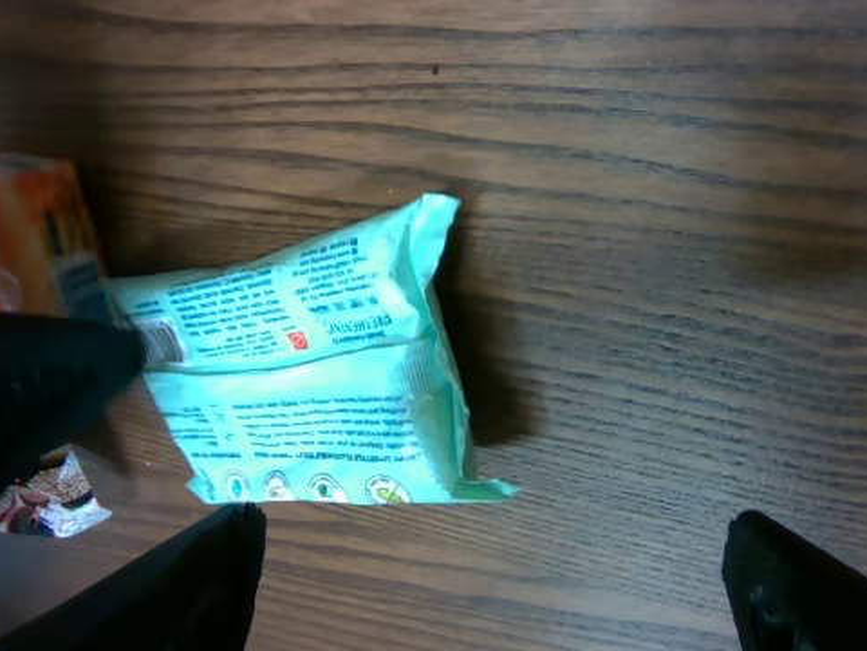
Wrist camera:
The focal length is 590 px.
* **the packet at pixel (x=304, y=382) horizontal side vs hand:** left
* **the packet at pixel (x=304, y=382) forward distance from tips along the gripper's axis:** 5.8 cm
